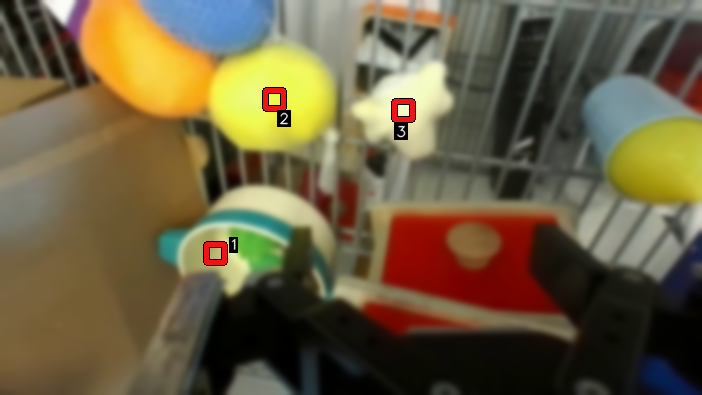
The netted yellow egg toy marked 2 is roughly 79mm across.
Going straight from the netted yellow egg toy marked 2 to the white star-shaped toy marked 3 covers 76mm.
